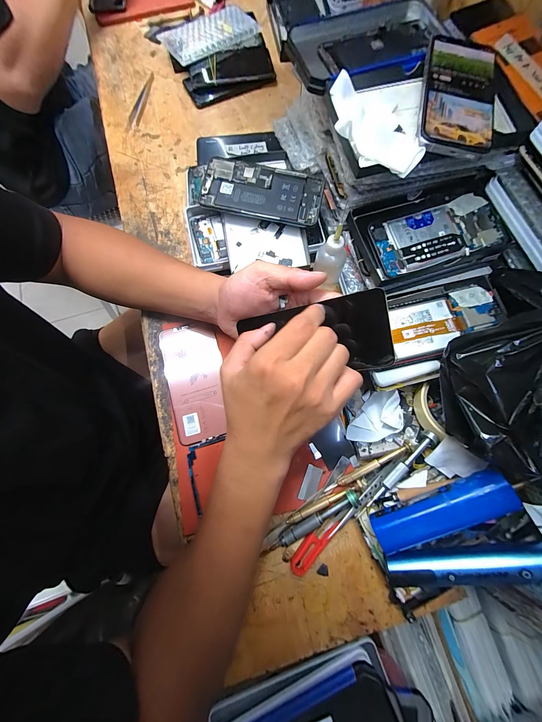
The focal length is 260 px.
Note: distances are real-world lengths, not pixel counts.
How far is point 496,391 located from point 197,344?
1.029 ft

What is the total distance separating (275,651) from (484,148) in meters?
0.530

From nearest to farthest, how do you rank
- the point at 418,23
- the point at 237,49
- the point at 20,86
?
the point at 418,23, the point at 20,86, the point at 237,49

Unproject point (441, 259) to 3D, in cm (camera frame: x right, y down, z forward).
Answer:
(20.2, -12.1, 31.1)

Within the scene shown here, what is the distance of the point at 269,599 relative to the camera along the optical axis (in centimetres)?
27.6

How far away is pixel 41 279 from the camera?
32.8cm

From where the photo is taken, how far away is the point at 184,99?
0.465 m

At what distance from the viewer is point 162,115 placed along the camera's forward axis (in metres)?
0.454

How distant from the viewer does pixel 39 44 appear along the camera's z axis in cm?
40.5

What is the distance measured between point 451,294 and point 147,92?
0.606 meters

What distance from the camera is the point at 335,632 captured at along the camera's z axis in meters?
0.268

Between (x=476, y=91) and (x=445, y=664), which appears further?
(x=445, y=664)

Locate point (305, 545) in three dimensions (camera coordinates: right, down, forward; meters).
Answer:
(0.037, 0.199, 0.283)

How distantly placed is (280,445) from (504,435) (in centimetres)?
18.7

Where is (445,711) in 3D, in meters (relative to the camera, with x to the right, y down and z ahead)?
(0.206, 0.413, 0.309)

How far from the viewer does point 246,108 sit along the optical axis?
1.517 ft

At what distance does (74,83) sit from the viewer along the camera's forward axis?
0.631m

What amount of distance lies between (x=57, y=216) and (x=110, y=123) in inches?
10.29

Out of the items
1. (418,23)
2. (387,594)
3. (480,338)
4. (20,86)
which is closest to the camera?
(480,338)

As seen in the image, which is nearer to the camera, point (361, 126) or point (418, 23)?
point (361, 126)

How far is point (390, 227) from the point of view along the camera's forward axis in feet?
1.043

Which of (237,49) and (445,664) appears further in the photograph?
(237,49)

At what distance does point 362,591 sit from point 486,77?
54.5 cm
